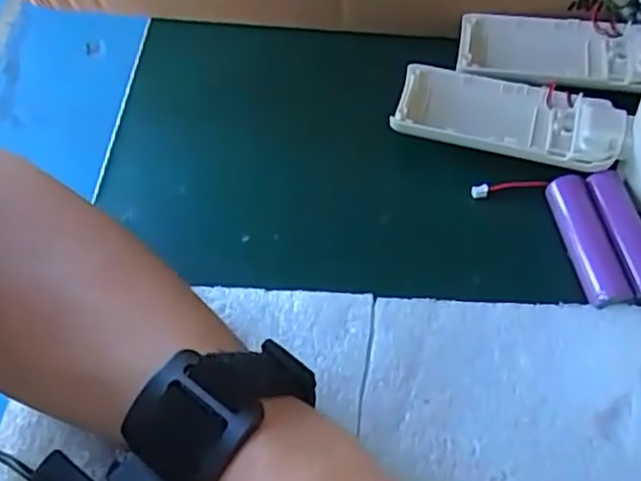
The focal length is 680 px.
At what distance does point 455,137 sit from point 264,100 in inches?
4.99

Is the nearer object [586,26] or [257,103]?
[586,26]

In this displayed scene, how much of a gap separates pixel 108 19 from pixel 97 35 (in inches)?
2.67

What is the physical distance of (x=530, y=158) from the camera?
31.4 cm

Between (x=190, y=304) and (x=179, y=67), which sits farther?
(x=179, y=67)

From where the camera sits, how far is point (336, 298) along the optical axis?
0.291 meters

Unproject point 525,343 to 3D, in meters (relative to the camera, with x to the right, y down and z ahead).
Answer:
(0.085, 0.043, 0.274)

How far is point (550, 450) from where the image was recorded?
249 millimetres

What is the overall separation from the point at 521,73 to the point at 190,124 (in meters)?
0.189

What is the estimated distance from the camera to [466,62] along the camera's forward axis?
0.345m

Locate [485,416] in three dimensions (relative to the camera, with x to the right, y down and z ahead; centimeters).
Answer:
(6.4, 6.8, 25.8)

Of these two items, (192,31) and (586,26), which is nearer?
(586,26)

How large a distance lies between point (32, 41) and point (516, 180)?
1431 millimetres

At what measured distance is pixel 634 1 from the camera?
1.094 feet

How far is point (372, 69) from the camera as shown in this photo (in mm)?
386

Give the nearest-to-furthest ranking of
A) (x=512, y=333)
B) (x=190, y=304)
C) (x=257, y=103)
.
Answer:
(x=190, y=304)
(x=512, y=333)
(x=257, y=103)

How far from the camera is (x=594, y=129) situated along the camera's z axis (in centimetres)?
30.7

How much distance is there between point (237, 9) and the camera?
0.389 meters

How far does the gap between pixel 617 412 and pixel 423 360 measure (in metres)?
0.077

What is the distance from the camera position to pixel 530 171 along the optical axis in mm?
320

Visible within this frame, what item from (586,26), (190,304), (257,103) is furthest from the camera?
(257,103)

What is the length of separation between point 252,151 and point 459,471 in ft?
0.740

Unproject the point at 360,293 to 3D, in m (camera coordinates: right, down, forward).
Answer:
(0.018, 0.023, 0.292)
